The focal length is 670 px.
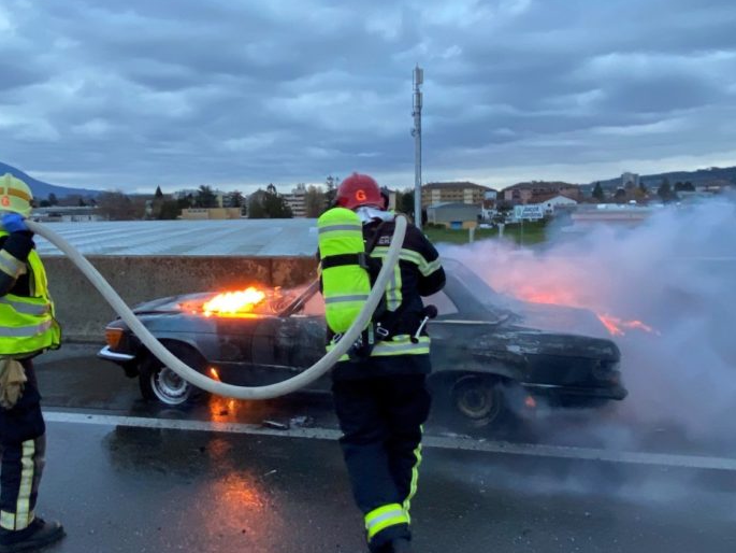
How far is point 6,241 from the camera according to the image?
3.13 m

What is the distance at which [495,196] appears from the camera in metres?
33.1

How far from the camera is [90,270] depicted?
11.7 ft

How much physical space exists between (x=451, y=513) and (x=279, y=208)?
5168 centimetres

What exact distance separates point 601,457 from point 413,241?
7.10ft

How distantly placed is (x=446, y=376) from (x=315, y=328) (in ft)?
3.35

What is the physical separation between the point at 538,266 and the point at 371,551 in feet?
18.0

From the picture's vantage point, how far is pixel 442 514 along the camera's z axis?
3768mm

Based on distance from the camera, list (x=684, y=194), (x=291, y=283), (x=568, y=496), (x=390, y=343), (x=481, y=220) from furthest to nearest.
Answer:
(x=481, y=220) → (x=684, y=194) → (x=291, y=283) → (x=568, y=496) → (x=390, y=343)

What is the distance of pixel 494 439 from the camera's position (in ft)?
16.2

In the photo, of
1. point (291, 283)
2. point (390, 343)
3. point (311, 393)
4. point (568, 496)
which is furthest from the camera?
point (291, 283)

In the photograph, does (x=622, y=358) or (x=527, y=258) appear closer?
(x=622, y=358)

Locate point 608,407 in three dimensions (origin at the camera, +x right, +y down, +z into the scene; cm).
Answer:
(185, 99, 538)

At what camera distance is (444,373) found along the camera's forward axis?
4.92 metres

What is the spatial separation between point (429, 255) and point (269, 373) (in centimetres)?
220

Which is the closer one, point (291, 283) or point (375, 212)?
point (375, 212)

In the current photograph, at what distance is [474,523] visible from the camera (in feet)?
12.0

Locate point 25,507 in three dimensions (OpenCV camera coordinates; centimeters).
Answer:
(-168, 112, 331)

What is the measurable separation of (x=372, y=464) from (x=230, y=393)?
802 millimetres

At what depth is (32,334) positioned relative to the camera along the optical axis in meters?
3.35

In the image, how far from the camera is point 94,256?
8.93m

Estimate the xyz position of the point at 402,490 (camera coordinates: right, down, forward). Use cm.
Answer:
(17, 105, 346)
